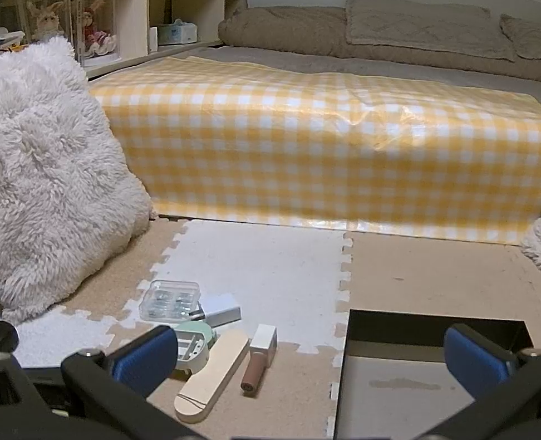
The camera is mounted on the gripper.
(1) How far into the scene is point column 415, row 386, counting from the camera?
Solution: Approx. 0.399 m.
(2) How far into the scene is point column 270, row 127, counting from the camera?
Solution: Approx. 0.635 m.
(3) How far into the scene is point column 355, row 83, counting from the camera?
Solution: Approx. 0.814 m.
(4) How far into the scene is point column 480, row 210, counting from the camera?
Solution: Approx. 0.647 m.
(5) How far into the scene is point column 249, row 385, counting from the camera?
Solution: Approx. 0.398 m.
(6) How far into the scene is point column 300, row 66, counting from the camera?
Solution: Approx. 1.401 m.
